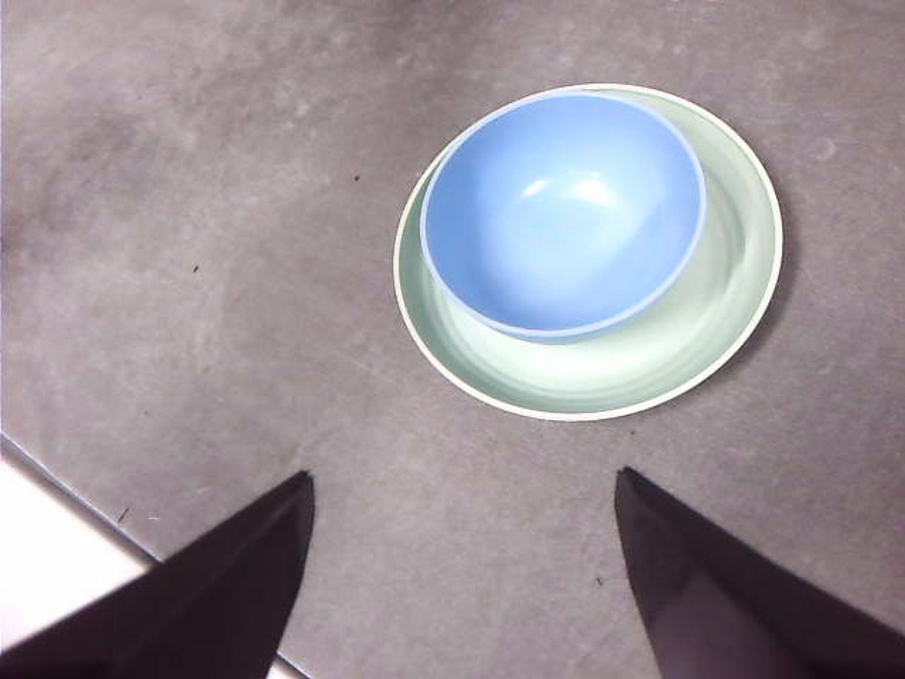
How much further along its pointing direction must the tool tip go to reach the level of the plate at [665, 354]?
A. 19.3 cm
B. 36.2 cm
A
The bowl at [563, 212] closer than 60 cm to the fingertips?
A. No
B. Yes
B
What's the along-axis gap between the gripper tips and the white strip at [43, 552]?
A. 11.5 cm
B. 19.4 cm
B
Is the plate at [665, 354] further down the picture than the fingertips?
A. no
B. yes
A
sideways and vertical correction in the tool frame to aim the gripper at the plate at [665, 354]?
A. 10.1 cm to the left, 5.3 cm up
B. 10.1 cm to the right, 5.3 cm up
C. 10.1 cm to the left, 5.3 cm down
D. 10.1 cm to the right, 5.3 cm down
D
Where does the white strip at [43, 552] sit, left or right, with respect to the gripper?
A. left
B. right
A
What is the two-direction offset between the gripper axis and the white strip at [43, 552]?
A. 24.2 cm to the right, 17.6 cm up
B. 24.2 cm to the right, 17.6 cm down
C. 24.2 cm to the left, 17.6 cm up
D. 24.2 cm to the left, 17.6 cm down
D
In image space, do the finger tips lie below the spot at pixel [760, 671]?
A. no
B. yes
A
